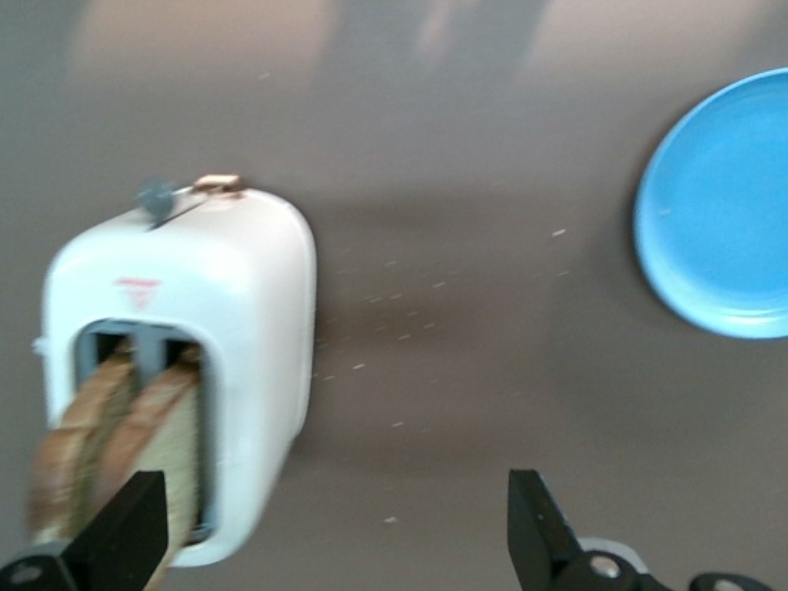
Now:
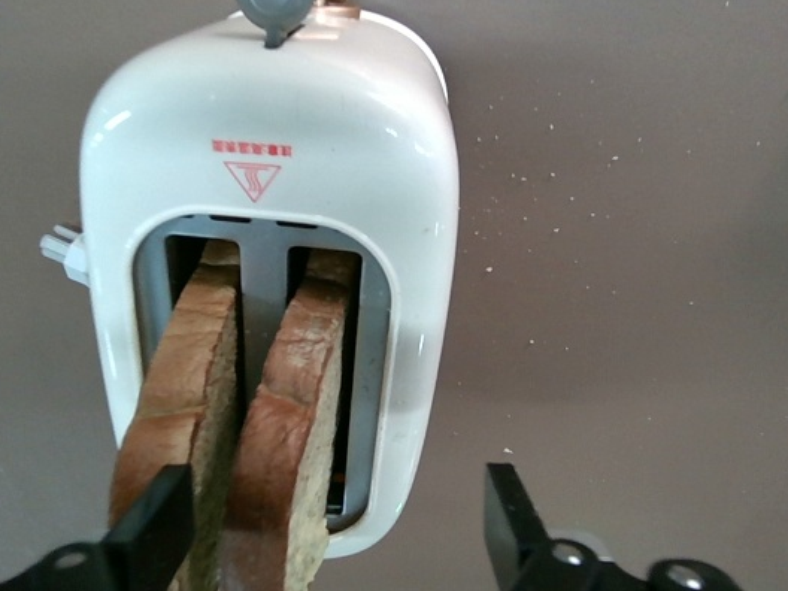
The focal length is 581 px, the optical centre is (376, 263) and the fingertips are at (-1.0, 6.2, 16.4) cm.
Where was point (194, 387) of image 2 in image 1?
[90, 415]
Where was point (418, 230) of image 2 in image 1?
[235, 328]
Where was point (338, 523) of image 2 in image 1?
[202, 537]
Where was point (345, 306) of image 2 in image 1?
[195, 376]
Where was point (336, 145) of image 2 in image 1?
[184, 280]
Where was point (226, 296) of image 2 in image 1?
[124, 368]
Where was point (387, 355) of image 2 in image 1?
[223, 408]
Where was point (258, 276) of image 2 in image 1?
[144, 357]
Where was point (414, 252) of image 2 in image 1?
[232, 341]
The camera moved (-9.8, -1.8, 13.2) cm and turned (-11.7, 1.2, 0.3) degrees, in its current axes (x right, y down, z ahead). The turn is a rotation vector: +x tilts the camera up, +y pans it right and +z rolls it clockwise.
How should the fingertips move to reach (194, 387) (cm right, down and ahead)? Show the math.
Same point in image 1: (90, 415)
Lens distortion: small
With the camera's turn undone = (90, 415) rotated by (11.7, -1.2, -0.3) degrees = (85, 295)
Parallax in x = 85 − 194 = -109 px
Pixels from centre = 85 − 376 = -291 px
Depth = (focal length × move right − pixels from centre × move ahead) ÷ parallax = (581 × (-9.8) − (-291) × 13.2) ÷ (-109) = (-5693.8 − (-3841.2)) ÷ (-109) = -1852.6 ÷ (-109) = 17.0 cm
Right of the camera = (x − centre x) × depth ÷ focal length = (194 − 376) × 17.0 ÷ 581 = -5.3 cm
Down from the camera = (y − centre y) × depth ÷ focal length = (387 − 263) × 17.0 ÷ 581 = 3.6 cm
From the fingertips = (right, down, depth) − fingertips = (-5.3, 3.6, 17.0) − (-1.0, 6.2, 16.4) = (-4.3, -2.6, 0.6) cm
Would closing now pinch that exact spot? no
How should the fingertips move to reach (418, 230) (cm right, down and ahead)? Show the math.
Same point in image 1: (235, 328)
Lens distortion: small
With the camera's turn undone = (235, 328) rotated by (11.7, -1.2, -0.3) degrees = (222, 210)
Parallax in x = 222 − 418 = -196 px
Pixels from centre = 222 − 376 = -154 px
Depth = (focal length × move right − pixels from centre × move ahead) ÷ parallax = (581 × (-9.8) − (-154) × 13.2) ÷ (-196) = (-5693.8 − (-2032.8)) ÷ (-196) = -3661 ÷ (-196) = 18.7 cm
Right of the camera = (x − centre x) × depth ÷ focal length = (418 − 376) × 18.7 ÷ 581 = 1.4 cm
Down from the camera = (y − centre y) × depth ÷ focal length = (230 − 263) × 18.7 ÷ 581 = -1.1 cm
From the fingertips = (right, down, depth) − fingertips = (1.4, -1.1, 18.7) − (-1.0, 6.2, 16.4) = (2.4, -7.3, 2.3) cm
Would closing now pinch that exact spot? no
